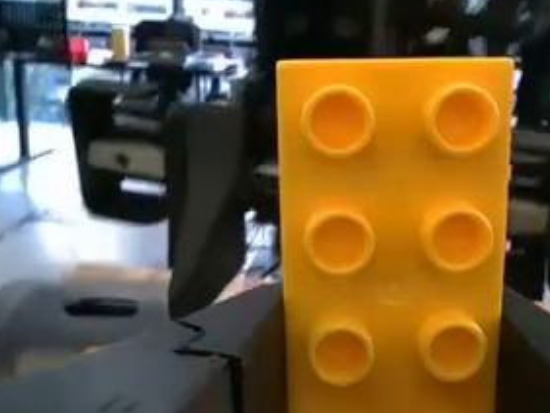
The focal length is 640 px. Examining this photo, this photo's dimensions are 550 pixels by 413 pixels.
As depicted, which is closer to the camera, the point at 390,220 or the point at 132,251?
the point at 390,220

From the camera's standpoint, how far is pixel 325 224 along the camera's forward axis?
95mm

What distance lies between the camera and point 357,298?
9.7cm

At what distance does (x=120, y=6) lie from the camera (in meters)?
4.178

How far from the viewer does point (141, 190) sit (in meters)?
0.256

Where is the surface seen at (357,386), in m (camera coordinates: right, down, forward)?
(0.013, 0.029, 0.100)

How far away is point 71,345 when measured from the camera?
503 mm

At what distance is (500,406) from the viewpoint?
0.251 ft

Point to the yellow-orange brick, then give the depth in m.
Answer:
(396,275), 0.095 m

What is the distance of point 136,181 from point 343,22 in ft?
0.333

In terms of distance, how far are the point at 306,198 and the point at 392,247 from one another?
1.5 cm

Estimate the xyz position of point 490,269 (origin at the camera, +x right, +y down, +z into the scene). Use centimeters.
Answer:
(3.2, 0.9, 9.3)

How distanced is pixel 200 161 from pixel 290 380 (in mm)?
153

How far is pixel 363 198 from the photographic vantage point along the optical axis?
0.309ft

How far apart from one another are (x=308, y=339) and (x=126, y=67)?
3920 mm

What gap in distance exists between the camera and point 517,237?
22.6 cm

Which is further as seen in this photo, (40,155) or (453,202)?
(40,155)

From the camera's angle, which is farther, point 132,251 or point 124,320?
point 132,251
